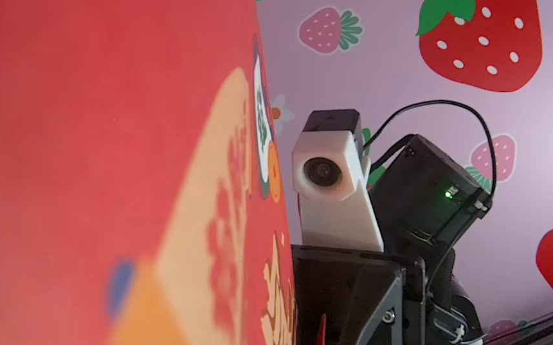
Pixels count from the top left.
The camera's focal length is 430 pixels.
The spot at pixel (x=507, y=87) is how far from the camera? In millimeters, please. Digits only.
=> 633
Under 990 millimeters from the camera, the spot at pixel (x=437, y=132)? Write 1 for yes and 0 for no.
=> 1
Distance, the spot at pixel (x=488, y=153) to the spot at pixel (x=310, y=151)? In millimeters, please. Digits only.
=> 509
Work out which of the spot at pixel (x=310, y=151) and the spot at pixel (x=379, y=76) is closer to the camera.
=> spot at pixel (x=310, y=151)
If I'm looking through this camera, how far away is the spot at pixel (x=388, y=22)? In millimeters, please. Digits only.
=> 645
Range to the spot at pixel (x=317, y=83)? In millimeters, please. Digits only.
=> 678
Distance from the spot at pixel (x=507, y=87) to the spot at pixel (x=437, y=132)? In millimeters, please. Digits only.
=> 110
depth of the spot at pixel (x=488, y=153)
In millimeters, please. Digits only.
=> 653
